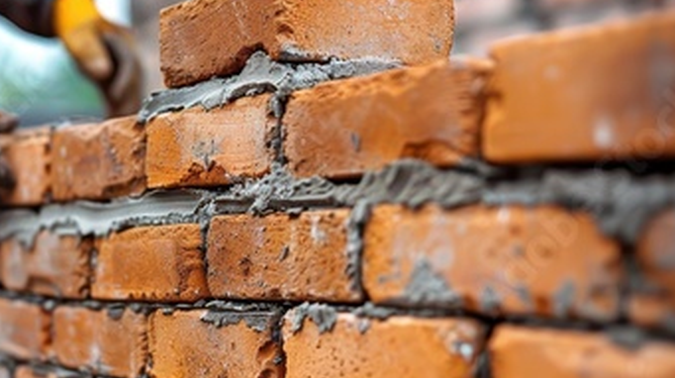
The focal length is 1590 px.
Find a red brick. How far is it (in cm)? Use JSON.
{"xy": [305, 22], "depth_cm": 116.7}
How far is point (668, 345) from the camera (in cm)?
93.7
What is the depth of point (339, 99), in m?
1.113
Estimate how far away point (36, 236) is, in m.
1.422
